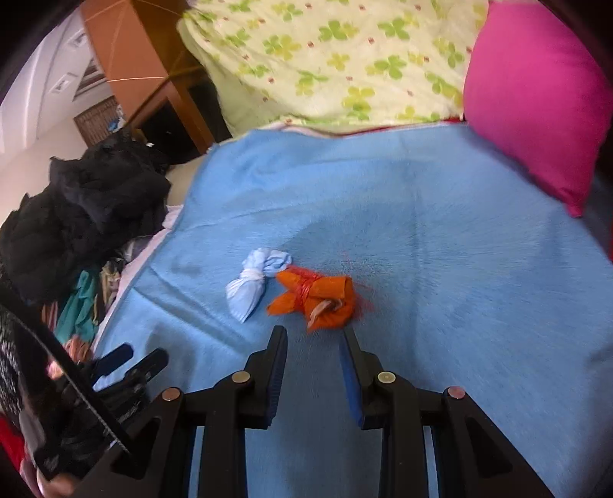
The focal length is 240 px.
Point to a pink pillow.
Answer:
(536,96)

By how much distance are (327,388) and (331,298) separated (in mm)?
64

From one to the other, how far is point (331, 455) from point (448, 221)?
0.719 ft

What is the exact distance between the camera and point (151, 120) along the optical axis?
689 mm

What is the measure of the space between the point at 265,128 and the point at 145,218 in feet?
1.37

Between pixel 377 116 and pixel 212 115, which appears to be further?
pixel 212 115

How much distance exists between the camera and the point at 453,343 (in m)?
0.13

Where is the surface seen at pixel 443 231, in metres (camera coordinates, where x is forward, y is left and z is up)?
(0.190, -0.124, 0.035)

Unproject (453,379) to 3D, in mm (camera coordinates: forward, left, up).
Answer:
(113, -88, -67)

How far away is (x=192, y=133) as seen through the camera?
28.87 inches

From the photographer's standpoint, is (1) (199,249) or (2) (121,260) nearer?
(1) (199,249)

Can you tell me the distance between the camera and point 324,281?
17.4 centimetres

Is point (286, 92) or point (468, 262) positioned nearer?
point (468, 262)

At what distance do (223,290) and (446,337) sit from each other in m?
0.23

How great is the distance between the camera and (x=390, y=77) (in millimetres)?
483

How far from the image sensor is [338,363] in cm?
15.2

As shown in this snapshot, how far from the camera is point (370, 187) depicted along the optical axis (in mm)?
284

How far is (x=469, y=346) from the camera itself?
0.12m

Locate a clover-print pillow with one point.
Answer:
(337,58)

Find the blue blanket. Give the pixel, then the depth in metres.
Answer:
(441, 249), 0.179 metres
